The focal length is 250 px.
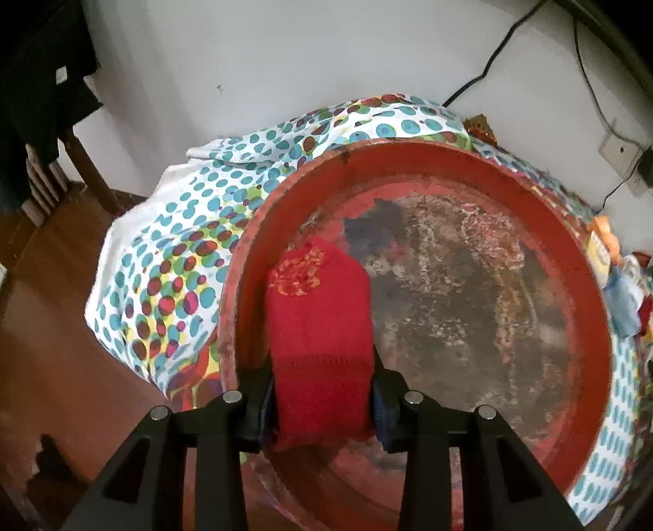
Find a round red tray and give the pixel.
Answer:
[588,311]

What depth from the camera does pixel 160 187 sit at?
402 millimetres

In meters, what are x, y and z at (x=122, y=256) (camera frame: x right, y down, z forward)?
(-0.321, -0.041, 0.309)

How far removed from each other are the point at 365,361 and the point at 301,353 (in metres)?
0.03

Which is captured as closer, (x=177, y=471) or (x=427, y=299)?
(x=177, y=471)

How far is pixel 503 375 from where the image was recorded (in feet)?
0.44

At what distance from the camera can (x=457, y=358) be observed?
141 mm

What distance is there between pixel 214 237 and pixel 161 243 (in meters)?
0.09

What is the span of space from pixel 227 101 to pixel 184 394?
0.55 meters

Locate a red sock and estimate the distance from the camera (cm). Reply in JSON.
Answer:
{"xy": [320, 347], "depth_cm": 9.6}

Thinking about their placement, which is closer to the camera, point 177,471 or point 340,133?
point 177,471

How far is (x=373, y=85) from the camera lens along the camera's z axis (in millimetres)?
306

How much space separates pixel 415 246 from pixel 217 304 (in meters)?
0.20

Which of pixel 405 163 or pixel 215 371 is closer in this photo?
pixel 215 371

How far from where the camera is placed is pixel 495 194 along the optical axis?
206mm

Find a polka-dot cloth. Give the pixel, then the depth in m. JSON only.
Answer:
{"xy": [172, 253], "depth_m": 0.286}

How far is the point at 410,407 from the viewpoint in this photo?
7.0 centimetres

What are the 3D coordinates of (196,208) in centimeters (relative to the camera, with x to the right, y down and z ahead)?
(-20.7, -12.1, 36.6)

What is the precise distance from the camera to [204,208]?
1.186ft

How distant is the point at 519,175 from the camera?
0.25 m
